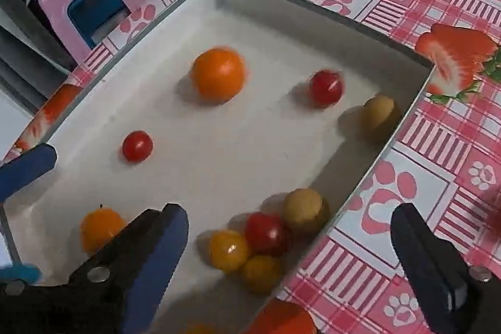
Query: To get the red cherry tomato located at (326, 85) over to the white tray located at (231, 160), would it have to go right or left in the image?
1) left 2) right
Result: 1) left
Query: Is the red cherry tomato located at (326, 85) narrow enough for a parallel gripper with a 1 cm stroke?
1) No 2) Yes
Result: 1) No
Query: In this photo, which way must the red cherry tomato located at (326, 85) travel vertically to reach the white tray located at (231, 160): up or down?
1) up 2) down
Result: 2) down
